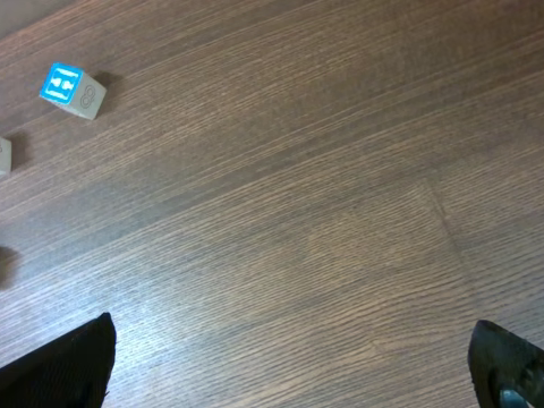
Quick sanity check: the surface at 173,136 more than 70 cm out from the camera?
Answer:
no
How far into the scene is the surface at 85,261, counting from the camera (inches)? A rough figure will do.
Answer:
12 in
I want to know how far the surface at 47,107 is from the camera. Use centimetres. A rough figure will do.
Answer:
33 cm
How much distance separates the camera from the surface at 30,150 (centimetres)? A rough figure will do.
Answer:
33 cm
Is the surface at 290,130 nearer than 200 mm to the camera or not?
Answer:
no
